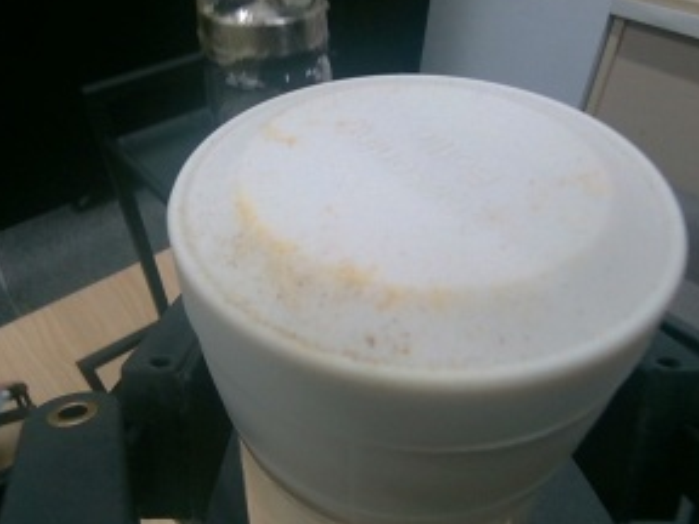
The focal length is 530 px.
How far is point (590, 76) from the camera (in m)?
1.32
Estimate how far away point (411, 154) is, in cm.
6.8
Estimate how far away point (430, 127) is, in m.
0.07
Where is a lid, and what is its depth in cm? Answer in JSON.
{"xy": [260, 20], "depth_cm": 19.8}
